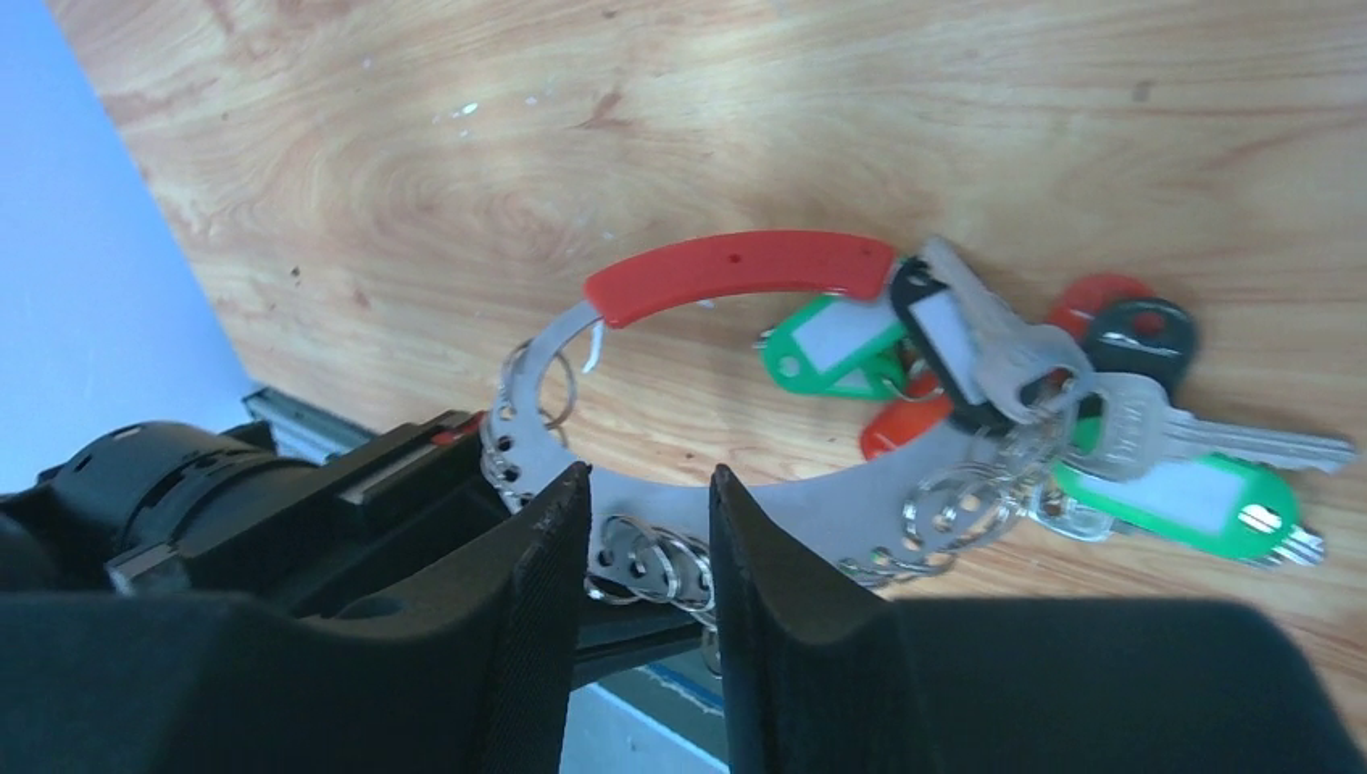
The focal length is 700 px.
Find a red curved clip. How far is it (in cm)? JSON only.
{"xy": [752, 262], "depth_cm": 16.7}
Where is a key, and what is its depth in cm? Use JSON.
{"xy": [1022, 350], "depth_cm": 14.5}
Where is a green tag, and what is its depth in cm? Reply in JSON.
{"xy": [1213, 500], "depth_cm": 15.2}
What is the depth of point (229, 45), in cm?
38.0
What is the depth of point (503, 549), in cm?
9.4
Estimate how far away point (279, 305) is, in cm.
53.0
